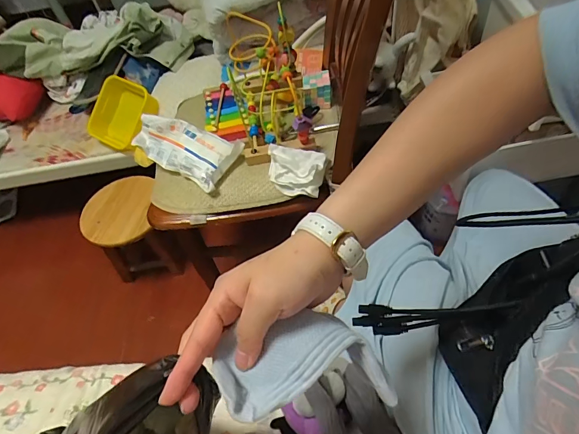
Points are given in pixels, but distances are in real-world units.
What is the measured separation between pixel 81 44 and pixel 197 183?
2.737 feet

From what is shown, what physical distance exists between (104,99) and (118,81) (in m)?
0.075

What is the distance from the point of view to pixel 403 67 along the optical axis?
3.515 feet

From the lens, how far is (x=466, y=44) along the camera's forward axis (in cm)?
98.9

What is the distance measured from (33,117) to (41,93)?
9.0cm

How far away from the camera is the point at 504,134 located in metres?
0.264

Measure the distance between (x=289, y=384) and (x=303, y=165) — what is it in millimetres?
540

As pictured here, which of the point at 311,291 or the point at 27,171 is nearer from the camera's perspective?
the point at 311,291

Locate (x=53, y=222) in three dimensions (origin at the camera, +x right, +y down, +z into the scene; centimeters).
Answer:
(-87.4, 1.9, 140.0)

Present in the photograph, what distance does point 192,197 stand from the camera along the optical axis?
2.502 ft

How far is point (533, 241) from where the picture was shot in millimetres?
610

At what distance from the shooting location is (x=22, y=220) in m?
1.441

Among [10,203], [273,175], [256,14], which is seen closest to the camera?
[273,175]

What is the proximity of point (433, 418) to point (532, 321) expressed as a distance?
174mm

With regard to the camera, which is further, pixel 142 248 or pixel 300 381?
pixel 142 248

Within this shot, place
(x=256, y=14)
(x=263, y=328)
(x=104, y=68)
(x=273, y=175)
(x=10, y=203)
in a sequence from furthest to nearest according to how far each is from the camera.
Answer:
(x=10, y=203) → (x=104, y=68) → (x=256, y=14) → (x=273, y=175) → (x=263, y=328)

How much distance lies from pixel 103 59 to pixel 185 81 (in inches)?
12.11

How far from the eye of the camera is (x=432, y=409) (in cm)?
43.1

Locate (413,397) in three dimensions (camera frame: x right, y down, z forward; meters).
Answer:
(0.151, 0.219, 0.459)

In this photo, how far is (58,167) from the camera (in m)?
1.154

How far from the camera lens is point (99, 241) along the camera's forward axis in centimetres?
99.9

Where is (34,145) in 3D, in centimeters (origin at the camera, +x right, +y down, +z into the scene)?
(-84.3, -23.5, 124.9)

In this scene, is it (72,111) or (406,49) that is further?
(72,111)
